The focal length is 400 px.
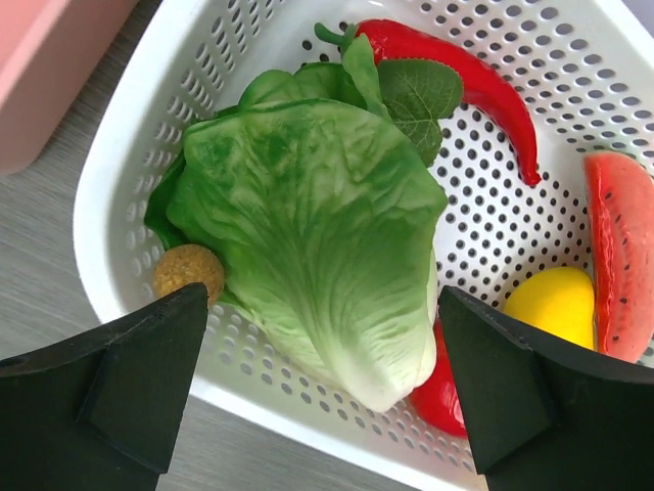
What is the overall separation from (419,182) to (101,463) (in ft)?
0.423

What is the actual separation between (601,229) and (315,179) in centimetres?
20.5

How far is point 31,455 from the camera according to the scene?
6.5cm

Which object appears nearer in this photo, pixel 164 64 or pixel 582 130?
pixel 164 64

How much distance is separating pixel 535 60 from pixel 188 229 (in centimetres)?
21.5

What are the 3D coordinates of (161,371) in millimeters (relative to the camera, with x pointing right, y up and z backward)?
(-46, -35, -109)

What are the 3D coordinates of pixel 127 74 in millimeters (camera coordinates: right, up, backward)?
(-68, 58, -133)

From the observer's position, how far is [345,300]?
0.168 m

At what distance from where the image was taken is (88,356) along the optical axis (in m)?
0.077

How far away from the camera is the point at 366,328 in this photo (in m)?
0.174

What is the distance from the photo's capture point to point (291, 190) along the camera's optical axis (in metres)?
0.153

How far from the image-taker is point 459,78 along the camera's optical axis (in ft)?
0.720

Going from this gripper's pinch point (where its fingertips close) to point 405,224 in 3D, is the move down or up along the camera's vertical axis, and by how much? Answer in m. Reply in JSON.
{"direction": "up", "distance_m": 0.026}

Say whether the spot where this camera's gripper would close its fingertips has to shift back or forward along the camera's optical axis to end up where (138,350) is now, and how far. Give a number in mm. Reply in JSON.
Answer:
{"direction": "back", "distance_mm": 54}

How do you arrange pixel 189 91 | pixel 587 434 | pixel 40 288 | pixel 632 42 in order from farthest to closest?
pixel 40 288 > pixel 632 42 > pixel 189 91 > pixel 587 434

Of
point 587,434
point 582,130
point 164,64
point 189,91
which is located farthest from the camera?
point 582,130

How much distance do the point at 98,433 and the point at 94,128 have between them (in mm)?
182

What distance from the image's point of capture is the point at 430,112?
235 millimetres

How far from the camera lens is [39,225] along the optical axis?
21.4cm

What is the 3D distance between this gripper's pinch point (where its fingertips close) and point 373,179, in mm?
47

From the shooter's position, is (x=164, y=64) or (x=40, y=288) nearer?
(x=164, y=64)

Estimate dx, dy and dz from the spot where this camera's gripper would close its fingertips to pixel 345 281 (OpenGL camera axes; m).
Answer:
(0.010, 0.003, -0.016)

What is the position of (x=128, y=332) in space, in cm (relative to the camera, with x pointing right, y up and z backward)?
(-4.7, -2.0, -9.3)

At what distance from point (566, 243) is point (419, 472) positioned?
200mm

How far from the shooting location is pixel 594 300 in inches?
10.46

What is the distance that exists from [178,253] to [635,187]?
0.274 metres

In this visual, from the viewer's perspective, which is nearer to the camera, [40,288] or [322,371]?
[322,371]
